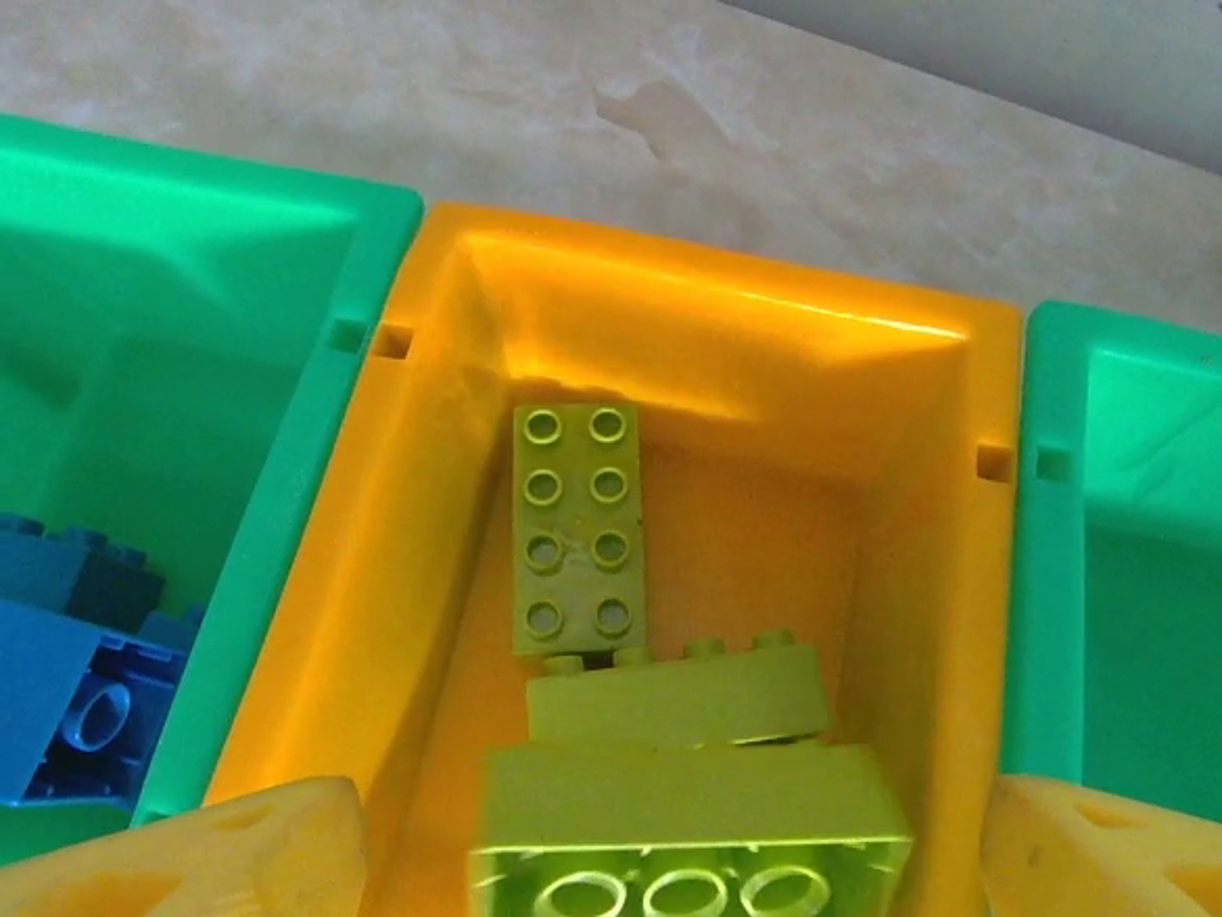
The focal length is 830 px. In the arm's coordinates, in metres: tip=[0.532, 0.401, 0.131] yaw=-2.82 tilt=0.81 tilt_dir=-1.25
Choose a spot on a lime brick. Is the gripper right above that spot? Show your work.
Lime brick: pixel (690, 847)
Going straight down, the gripper lands at: (670, 821)
Offset right in the image ≈ 0.003 m
Offset up in the image ≈ -0.004 m
Image right, in the arm's axes = (cos(yaw), sin(yaw)) = (cos(-2.82), sin(-2.82)) = (-0.949, -0.316)
Image up, in the arm's axes = (-sin(yaw), cos(yaw)) = (0.316, -0.949)
Move = offset right × image right + offset up × image up = 0.003 × (-0.949, -0.316) + (-0.004) × (0.316, -0.949) = (-0.004, 0.003) m
Target = tip + move = (0.532, 0.401) + (-0.004, 0.003) = (0.528, 0.404) m
Length of the move = √((-0.004)² + 0.003²) = 0.005 m
Lined up (within 0.02 m)? 0.005 < 0.02, so yes
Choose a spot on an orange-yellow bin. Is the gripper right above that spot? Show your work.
Orange-yellow bin: pixel (690, 283)
Going straight down, the gripper lands at: (670, 821)
Offset right in the image ≈ 0.003 m
Offset up in the image ≈ 0.096 m
Image right, in the arm's axes = (cos(yaw), sin(yaw)) = (cos(-2.82), sin(-2.82)) = (-0.949, -0.316)
Image up, in the arm's axes = (-sin(yaw), cos(yaw)) = (0.316, -0.949)
Move = offset right × image right + offset up × image up = 0.003 × (-0.949, -0.316) + 0.096 × (0.316, -0.949) = (0.027, -0.092) m
Target = tip + move = (0.532, 0.401) + (0.027, -0.092) = (0.559, 0.309) m
Length of the move = √(0.027² + (-0.092)²) = 0.096 m
Lined up (within 0.02 m)? 0.096 ≥ 0.02, so no
